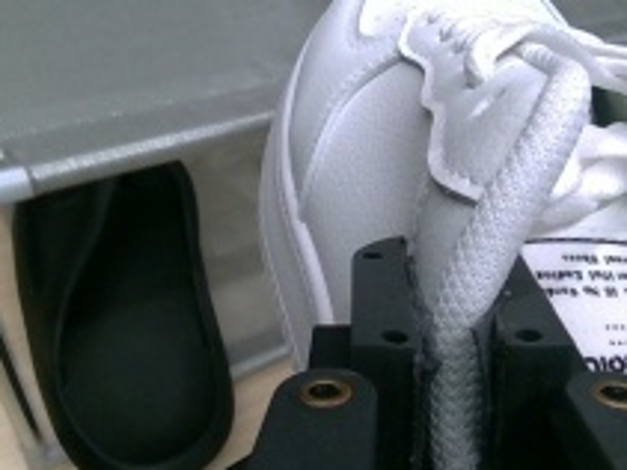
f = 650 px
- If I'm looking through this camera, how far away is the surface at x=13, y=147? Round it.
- I'd estimate 23 cm.
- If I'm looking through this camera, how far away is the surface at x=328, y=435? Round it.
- I'd estimate 7 cm.
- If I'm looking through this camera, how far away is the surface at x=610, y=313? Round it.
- I'd estimate 10 cm.
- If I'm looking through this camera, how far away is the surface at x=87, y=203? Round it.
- I'd estimate 41 cm.
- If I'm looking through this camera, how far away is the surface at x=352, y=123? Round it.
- I'd estimate 16 cm.
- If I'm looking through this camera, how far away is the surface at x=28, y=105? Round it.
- I'd estimate 25 cm.
